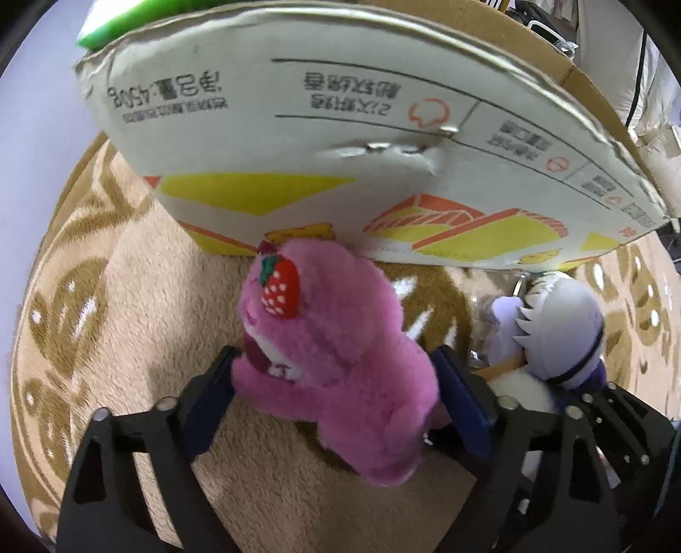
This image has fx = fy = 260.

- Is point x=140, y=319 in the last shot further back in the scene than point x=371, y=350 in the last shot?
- yes
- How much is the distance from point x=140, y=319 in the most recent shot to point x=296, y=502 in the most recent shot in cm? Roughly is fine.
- About 11 cm.
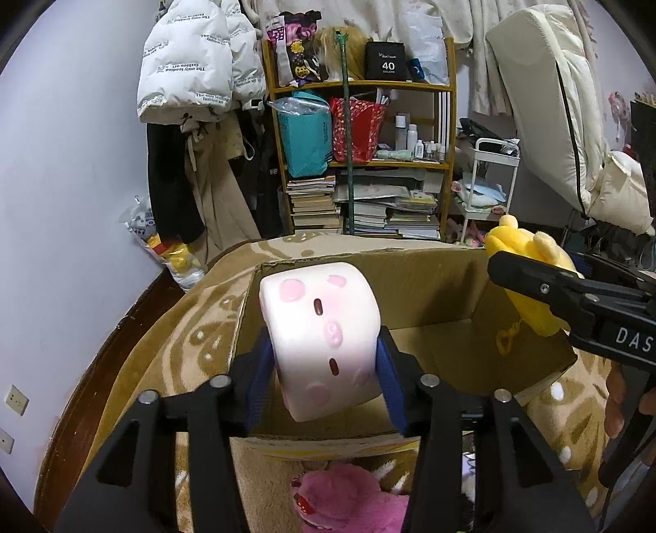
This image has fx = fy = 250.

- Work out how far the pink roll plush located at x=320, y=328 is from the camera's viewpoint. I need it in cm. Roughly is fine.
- Maybe 10 cm.
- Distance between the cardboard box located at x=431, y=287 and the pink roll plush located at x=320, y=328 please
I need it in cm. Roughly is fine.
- Close to 18 cm.
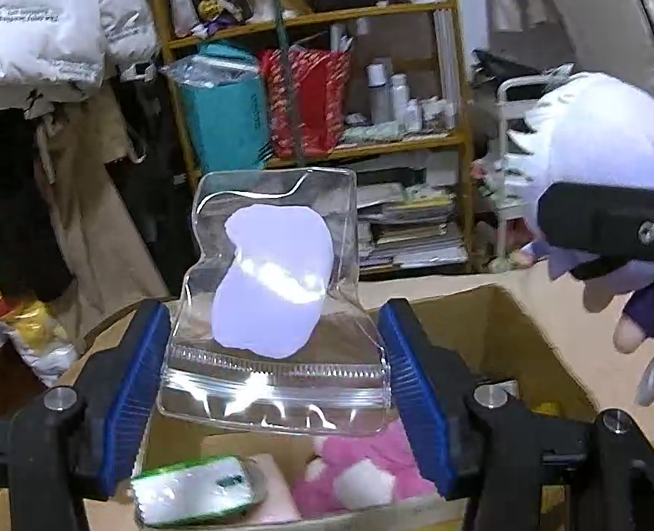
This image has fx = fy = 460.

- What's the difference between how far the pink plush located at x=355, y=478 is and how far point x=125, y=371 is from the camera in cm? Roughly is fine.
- About 16 cm further away.
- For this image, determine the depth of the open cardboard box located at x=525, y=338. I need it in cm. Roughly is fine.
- Somewhere near 29 cm.
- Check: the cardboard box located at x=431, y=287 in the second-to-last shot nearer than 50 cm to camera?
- yes
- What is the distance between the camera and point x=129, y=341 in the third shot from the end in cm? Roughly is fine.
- Maybe 10 cm.
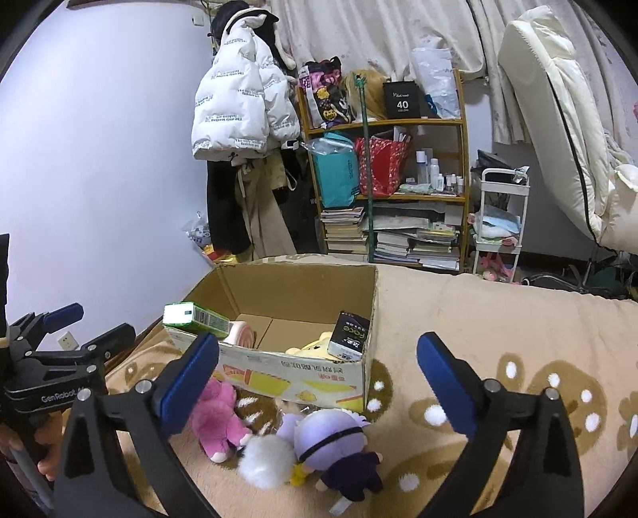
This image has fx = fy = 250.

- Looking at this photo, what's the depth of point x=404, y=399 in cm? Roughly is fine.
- 25 cm or so.
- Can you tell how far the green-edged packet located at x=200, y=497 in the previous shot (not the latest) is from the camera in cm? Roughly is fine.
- The depth is 18 cm.
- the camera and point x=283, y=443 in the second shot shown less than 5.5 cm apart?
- no
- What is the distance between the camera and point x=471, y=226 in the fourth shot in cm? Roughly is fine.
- I'd estimate 87 cm.
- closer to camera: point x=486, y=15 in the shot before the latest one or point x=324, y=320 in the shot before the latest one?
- Point x=324, y=320 in the shot before the latest one, it seems.
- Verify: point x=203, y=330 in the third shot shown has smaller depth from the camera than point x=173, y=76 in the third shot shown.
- yes
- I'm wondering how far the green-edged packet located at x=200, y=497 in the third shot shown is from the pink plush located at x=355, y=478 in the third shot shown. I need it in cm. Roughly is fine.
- Estimated: 10 cm.
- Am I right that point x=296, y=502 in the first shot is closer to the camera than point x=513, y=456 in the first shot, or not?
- no
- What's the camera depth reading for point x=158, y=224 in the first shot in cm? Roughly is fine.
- Point x=158, y=224 in the first shot sits about 12 cm away.
